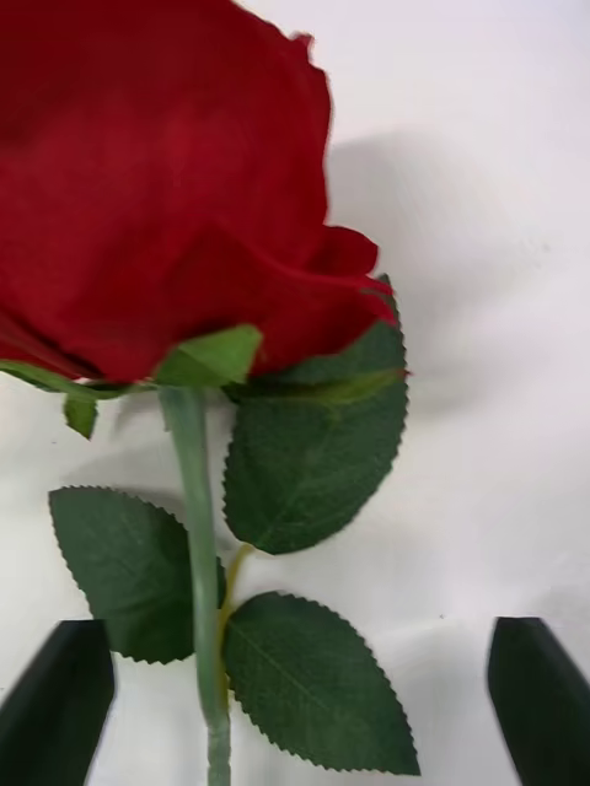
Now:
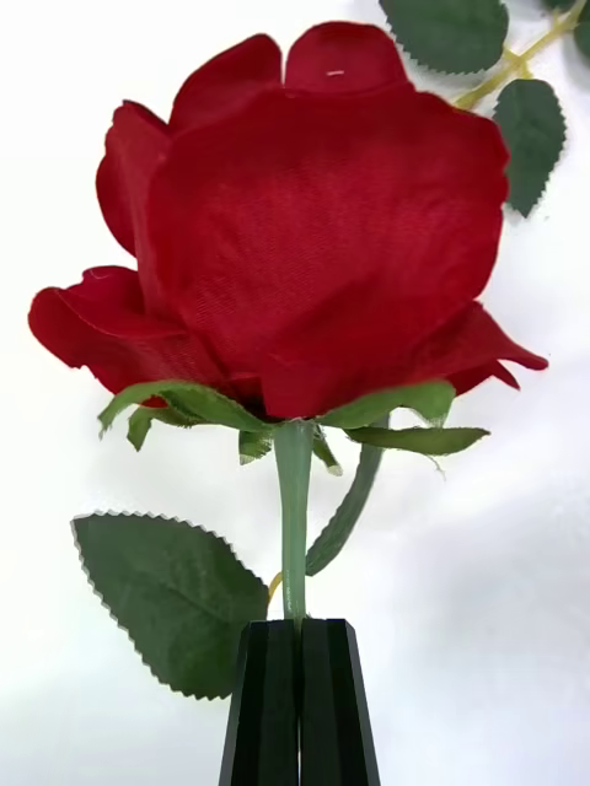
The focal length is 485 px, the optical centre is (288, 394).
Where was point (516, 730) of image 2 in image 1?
out of view
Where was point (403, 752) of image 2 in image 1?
out of view
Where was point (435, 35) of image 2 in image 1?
out of view
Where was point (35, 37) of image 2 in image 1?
out of view
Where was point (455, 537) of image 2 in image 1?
out of view
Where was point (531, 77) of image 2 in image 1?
out of view
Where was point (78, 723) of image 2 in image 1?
out of view
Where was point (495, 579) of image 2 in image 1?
out of view
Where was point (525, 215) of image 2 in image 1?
out of view
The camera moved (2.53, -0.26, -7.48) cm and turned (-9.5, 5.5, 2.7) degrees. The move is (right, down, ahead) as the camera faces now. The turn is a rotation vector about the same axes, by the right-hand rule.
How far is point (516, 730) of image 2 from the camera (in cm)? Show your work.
In image 1: out of view, so can't triangulate
Estimated depth ≈ 21.8 cm
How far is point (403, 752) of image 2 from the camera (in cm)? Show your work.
In image 1: out of view, so can't triangulate
Estimated depth ≈ 22.2 cm
